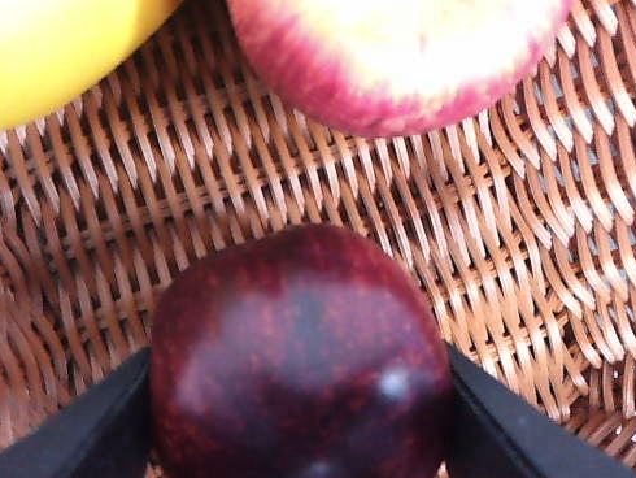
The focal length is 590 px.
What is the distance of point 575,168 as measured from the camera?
5.97 inches

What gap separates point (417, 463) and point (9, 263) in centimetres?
10.7

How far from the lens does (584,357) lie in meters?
0.168

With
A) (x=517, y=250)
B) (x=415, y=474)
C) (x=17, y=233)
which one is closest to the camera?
(x=415, y=474)

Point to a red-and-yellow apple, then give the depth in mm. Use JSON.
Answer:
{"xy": [405, 12], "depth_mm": 100}

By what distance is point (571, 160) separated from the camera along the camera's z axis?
15.1 centimetres

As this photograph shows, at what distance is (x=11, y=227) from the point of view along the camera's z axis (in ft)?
0.478

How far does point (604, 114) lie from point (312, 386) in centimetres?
9.8

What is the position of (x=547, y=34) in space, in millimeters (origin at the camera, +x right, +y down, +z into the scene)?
(40, -36, 105)

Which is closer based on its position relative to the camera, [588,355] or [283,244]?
[283,244]

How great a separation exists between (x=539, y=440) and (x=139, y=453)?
0.222ft

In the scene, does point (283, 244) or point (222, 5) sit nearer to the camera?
point (283, 244)

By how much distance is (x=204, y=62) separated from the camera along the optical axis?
158 millimetres

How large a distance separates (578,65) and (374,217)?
0.062m

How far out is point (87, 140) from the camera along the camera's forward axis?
155mm

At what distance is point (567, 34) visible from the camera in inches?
5.55

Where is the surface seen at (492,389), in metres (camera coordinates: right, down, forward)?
(0.029, 0.025, 0.101)

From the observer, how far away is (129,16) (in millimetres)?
121

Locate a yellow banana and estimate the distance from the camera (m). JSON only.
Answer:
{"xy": [17, 12], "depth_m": 0.101}

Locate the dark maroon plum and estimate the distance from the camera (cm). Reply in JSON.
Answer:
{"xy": [301, 389], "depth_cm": 9.2}
